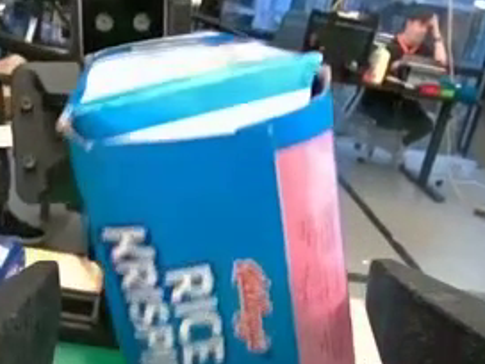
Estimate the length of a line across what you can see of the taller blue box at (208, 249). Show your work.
True span: about 3.6 cm
Endpoints: (105, 275), (338, 218)
Span in the image = sqrt((338 - 105)^2 + (275 - 218)^2) = 240 px
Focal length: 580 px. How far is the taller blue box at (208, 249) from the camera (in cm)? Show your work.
Depth = focal length * true span / span in the image = 580 * 3.6 / 240 = 8.7 cm
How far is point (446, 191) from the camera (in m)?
4.218
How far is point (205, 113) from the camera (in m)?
0.083
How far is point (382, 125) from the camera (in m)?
4.354
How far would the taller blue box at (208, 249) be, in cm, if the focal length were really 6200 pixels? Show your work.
Depth = focal length * true span / span in the image = 6200 * 3.6 / 240 = 93.0 cm
